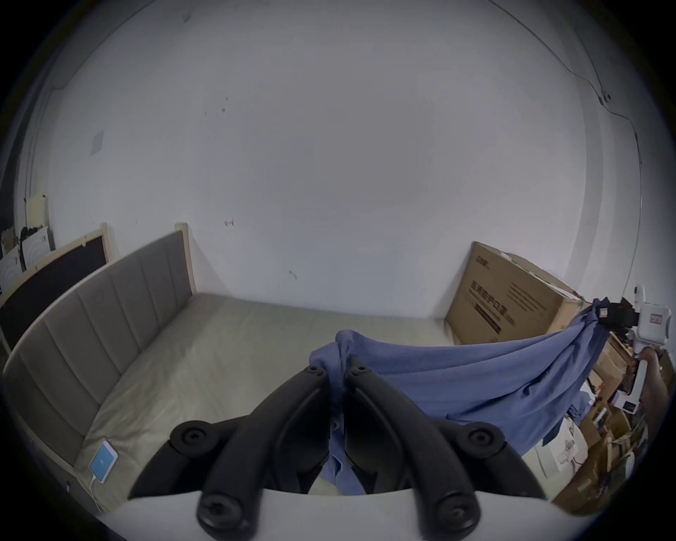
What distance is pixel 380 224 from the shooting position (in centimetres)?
87.7

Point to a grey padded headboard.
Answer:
(102, 303)

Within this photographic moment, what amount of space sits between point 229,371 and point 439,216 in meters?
1.102

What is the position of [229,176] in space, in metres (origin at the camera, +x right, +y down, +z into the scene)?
(-0.496, -0.433, 0.758)

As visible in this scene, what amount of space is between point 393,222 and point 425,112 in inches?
22.23

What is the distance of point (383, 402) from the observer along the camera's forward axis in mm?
62

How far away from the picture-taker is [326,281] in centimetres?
97.5

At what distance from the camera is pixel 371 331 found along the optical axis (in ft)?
3.016

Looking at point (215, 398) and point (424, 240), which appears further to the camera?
point (424, 240)

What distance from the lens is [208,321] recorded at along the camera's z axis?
774 mm

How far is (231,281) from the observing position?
3.138ft

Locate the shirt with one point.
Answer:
[458, 379]

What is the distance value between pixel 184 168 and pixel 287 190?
22.68 inches

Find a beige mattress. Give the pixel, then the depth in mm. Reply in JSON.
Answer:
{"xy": [219, 350], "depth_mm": 644}

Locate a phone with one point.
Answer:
(104, 465)

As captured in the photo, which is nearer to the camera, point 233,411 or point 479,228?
point 233,411

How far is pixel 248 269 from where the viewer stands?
936mm

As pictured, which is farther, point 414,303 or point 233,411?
point 414,303

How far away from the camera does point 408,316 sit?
107.7cm

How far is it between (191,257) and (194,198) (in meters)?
0.317

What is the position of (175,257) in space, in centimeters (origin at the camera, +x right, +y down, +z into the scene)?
(-78.9, -6.8, 75.9)
